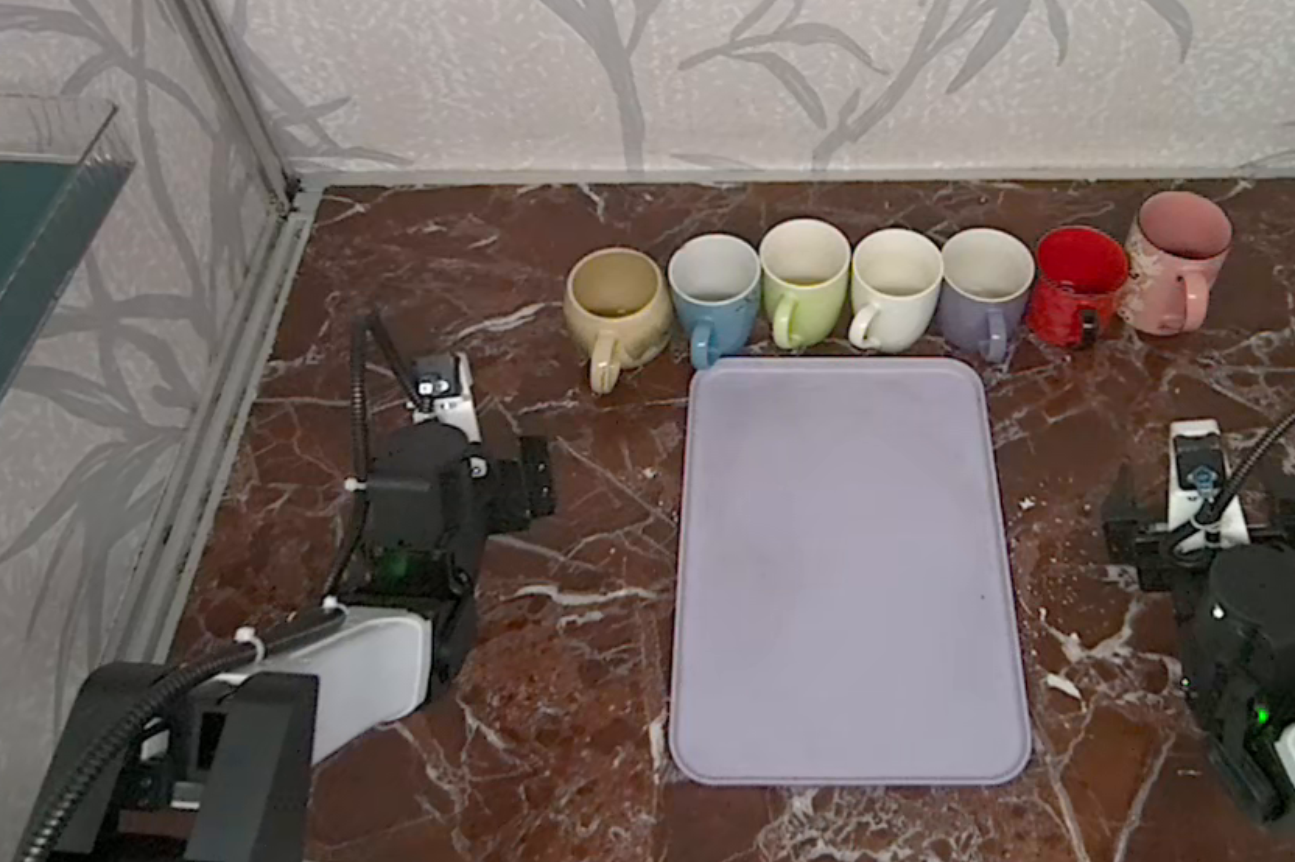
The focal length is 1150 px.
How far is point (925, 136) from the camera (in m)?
1.246
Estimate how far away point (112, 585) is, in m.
0.978
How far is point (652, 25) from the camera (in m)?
1.137
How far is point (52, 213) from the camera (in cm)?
70.9
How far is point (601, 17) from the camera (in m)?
1.128
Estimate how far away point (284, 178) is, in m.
1.254
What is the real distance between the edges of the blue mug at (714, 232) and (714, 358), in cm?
12.1
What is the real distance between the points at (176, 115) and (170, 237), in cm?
11.8
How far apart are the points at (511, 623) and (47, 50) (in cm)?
58.5
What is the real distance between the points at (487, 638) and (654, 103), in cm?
57.1
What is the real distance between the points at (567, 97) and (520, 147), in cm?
9.1
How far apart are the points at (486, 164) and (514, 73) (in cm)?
13.7
